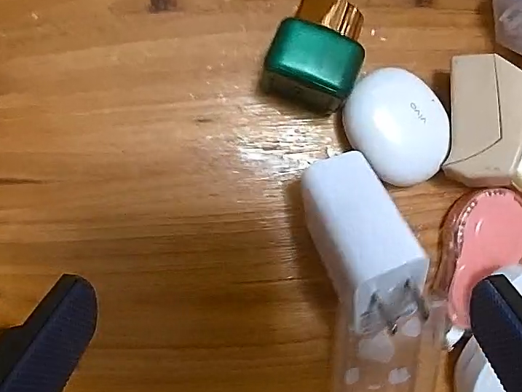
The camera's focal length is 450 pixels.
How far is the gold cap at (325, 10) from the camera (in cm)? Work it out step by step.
Physical size ≈ 2.8 cm
Opposite edges: (301, 1), (361, 24)
Size in pixels = sqrt((361 - 301)^2 + (24 - 1)^2) = 64 px
Distance = focal length * physical size / size in pixels = 450 * 2.8 / 64 = 19.7 cm
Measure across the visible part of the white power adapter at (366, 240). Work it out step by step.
Physical size ≈ 6.4 cm
Opposite edges: (329, 158), (401, 318)
Size in pixels = sqrt((401 - 329)^2 + (318 - 158)^2) = 175 px
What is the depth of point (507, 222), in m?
0.193
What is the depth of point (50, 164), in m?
0.192
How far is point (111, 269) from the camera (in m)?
0.190
